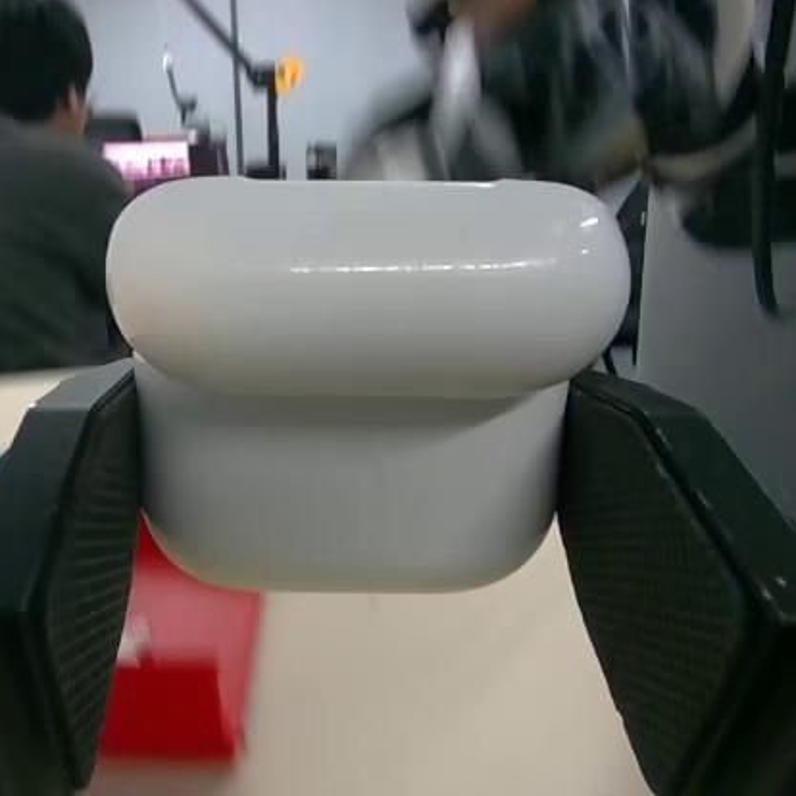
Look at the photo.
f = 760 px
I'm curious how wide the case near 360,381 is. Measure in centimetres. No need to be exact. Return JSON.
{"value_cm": 5}
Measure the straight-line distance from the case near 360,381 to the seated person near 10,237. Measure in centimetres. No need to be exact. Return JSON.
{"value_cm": 90}
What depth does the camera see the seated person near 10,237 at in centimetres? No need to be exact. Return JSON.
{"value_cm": 91}
